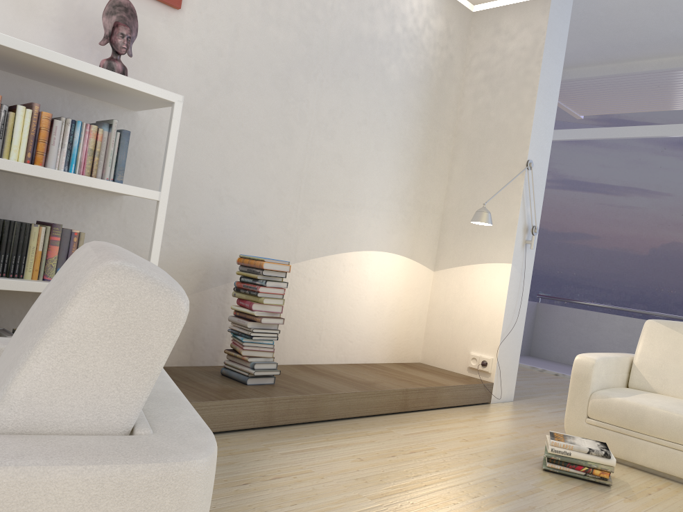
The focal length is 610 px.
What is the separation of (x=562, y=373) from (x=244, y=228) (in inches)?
185

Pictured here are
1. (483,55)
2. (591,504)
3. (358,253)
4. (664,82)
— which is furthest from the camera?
(664,82)

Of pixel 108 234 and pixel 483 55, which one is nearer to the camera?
pixel 108 234

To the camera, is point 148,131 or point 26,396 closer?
point 26,396

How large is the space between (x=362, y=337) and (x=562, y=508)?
2.23 m

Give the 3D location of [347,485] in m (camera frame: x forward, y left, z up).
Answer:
(2.50, -0.03, -0.94)

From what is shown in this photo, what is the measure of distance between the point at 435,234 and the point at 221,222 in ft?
7.04

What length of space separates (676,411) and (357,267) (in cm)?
221

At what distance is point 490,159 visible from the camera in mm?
4958

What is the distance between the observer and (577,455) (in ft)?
10.1

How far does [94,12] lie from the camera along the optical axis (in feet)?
9.88

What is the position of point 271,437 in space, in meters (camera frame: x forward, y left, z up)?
(2.99, 0.34, -0.89)

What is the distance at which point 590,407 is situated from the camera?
11.9ft

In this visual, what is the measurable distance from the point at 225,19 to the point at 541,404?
3.76 metres

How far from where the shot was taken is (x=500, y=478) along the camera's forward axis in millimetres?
2897

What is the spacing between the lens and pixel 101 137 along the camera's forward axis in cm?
270

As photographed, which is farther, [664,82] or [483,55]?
[664,82]

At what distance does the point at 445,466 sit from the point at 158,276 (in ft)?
7.64

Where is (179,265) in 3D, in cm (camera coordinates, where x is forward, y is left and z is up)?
(348, 92, -5)

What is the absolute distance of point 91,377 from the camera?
3.05 ft

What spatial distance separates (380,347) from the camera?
4812 mm

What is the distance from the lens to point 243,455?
2.67 meters

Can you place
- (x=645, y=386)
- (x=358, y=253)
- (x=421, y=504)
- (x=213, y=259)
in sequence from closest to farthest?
1. (x=421, y=504)
2. (x=213, y=259)
3. (x=645, y=386)
4. (x=358, y=253)
